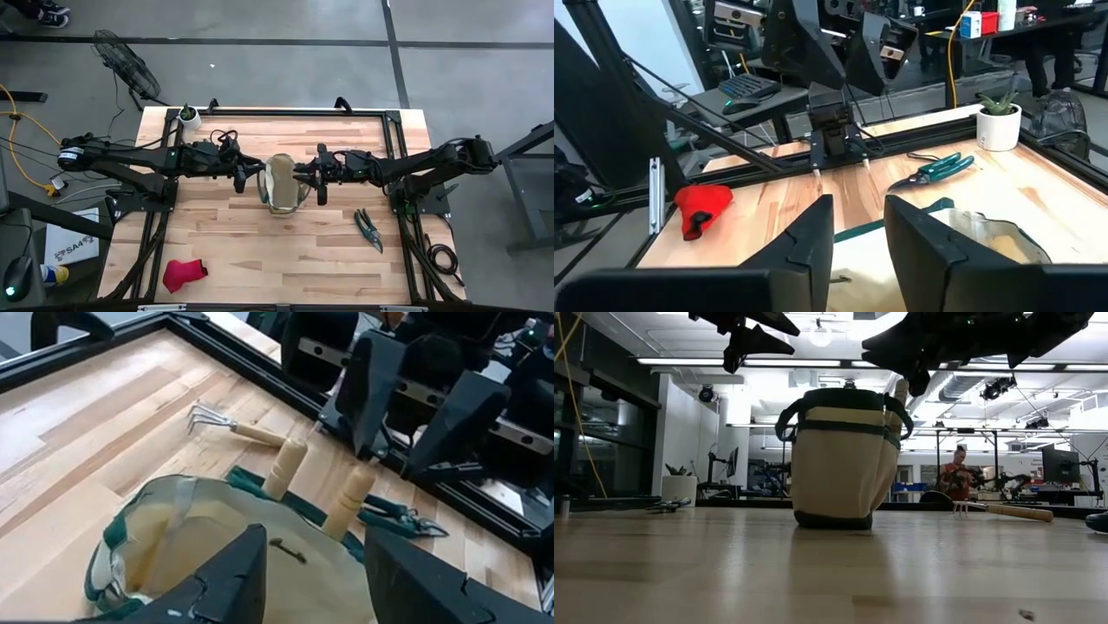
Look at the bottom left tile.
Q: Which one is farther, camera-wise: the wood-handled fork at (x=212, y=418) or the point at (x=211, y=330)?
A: point at (x=211, y=330)
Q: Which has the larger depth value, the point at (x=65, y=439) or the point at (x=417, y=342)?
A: point at (x=65, y=439)
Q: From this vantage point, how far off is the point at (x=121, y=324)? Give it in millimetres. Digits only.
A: 585
